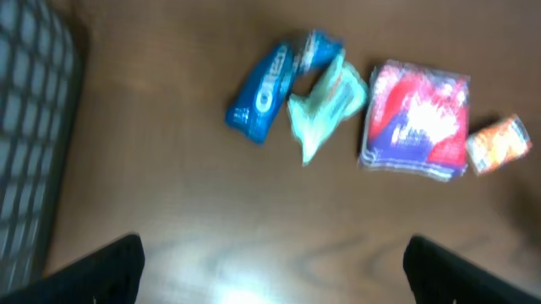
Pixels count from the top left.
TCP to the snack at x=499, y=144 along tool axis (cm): 27.5
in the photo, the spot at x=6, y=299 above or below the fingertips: below
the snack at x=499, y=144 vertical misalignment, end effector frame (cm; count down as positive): +8.5
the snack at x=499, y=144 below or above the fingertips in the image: above
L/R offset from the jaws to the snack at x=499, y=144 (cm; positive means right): +31.5
